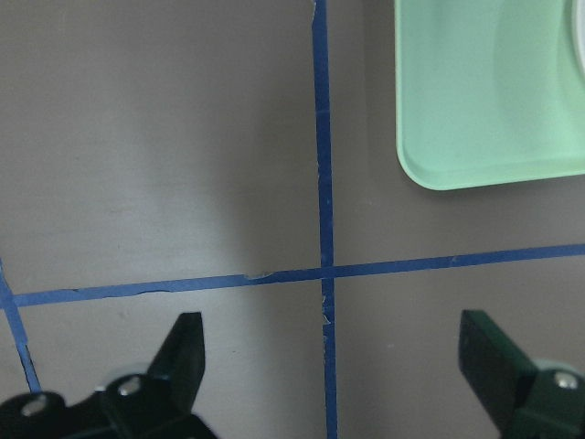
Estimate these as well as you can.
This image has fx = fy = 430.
Along the approach axis only, how far from the fingertips to the tray near (490,78) in inches? Roughly is fine. Answer in JSON.

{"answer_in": 6}

Shift the hand to face the tray near (490,78): how much over and up or down in inches? Roughly is fine. Answer in JSON. Use signs: + is left and up.

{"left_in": -5, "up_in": 4}

